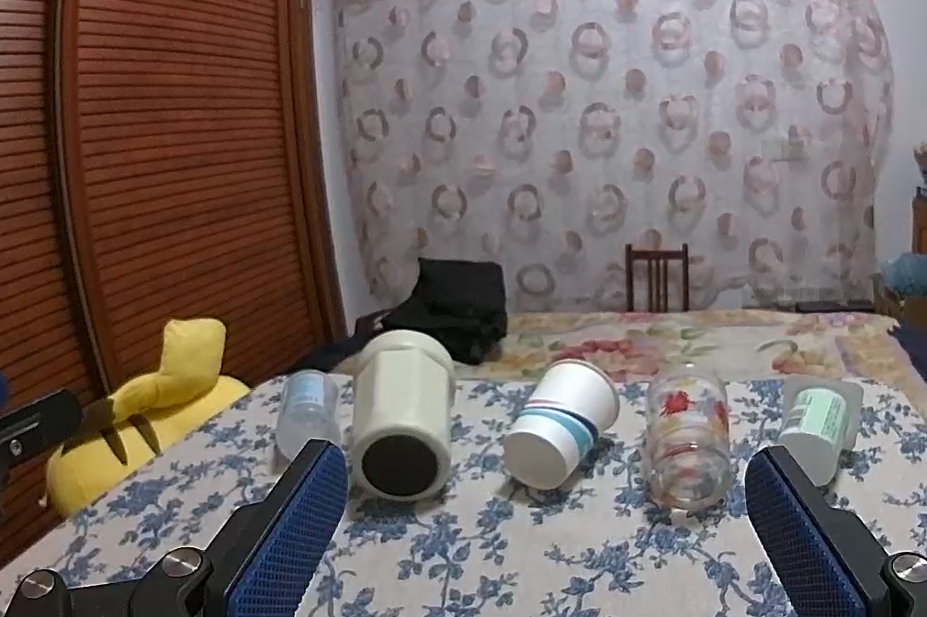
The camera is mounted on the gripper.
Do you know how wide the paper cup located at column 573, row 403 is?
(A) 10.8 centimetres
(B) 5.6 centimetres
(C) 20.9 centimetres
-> (B) 5.6 centimetres
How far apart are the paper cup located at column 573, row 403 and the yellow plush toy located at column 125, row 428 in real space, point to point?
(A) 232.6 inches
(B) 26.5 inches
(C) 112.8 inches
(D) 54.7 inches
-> (B) 26.5 inches
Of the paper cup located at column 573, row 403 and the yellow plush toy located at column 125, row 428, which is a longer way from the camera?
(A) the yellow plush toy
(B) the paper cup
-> (A) the yellow plush toy
